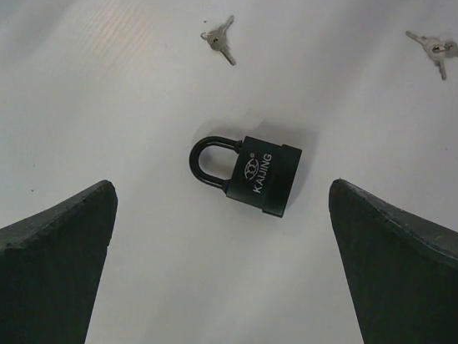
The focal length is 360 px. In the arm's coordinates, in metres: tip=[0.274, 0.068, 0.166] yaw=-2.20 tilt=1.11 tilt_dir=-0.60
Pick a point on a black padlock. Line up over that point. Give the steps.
Black padlock: at (259, 183)
Spot straight below the gripper: (236, 207)
Error right in the picture ≈ 0.019 m
Error up in the picture ≈ 0.018 m
Picture right, in the arm's axes = (cos(yaw), sin(yaw)) = (cos(-2.20), sin(-2.20)) = (-0.589, -0.808)
Picture up, in the arm's axes = (-sin(yaw), cos(yaw)) = (0.808, -0.589)
Move = error right · picture right + error up · picture up = 0.019 · (-0.589, -0.808) + 0.018 · (0.808, -0.589) = (0.003, -0.026) m
Goal = tip + move = (0.274, 0.068) + (0.003, -0.026) = (0.277, 0.042) m
Distance to move = √(0.003² + (-0.026)²) = 0.026 m
Lined up to begin with (within 0.02 m)? 0.026 ≥ 0.02, so no
